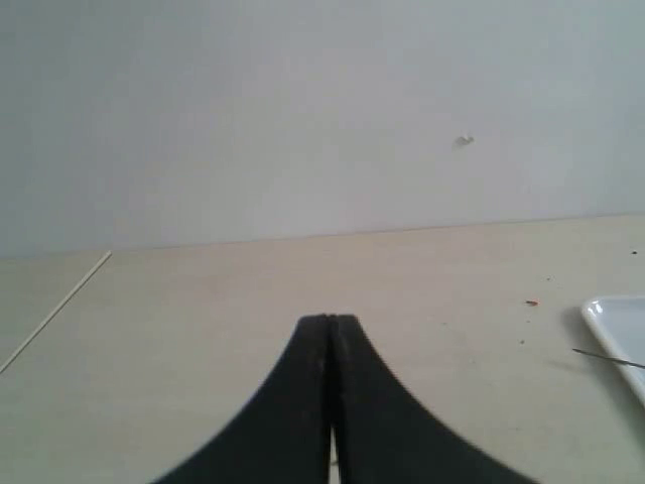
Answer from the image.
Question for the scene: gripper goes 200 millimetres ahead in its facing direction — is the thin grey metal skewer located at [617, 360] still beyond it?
yes
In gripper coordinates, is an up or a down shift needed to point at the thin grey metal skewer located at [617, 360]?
down
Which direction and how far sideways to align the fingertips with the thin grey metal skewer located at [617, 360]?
244 millimetres right
